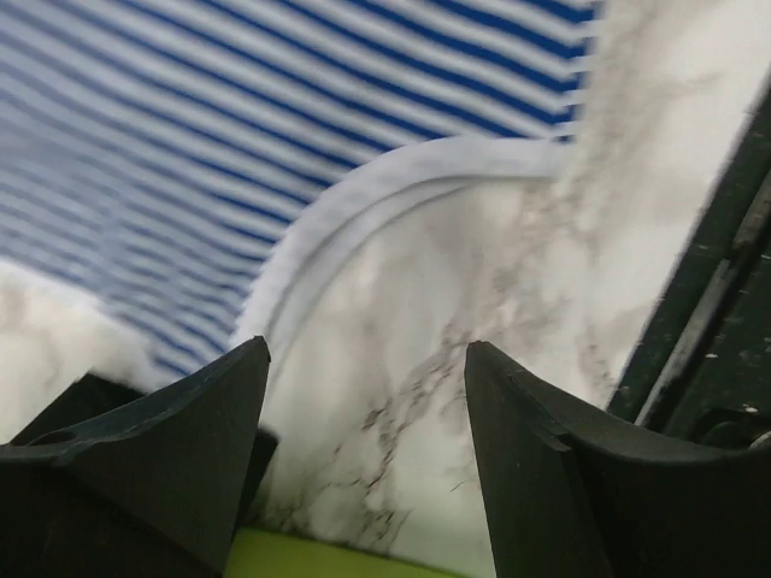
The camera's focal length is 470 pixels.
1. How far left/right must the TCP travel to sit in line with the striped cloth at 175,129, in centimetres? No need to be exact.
7 centimetres to the left, roughly.
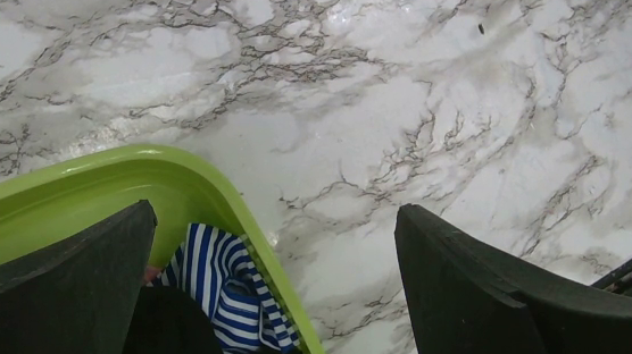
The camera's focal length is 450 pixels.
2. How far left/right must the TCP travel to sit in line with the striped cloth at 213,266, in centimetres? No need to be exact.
5 centimetres to the left, roughly.
